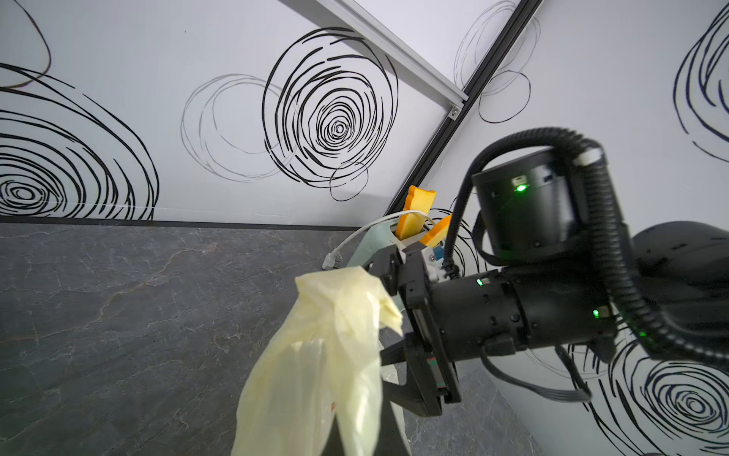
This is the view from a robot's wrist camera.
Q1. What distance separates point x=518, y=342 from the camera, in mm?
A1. 169 millimeters.

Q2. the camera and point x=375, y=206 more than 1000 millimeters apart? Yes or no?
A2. No.

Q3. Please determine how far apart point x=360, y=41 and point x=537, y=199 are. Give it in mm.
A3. 463 millimeters.

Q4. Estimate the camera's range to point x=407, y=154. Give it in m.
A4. 0.739 meters.

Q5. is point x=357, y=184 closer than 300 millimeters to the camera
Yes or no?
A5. No.

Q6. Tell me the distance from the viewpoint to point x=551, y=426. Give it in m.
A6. 0.543 meters.

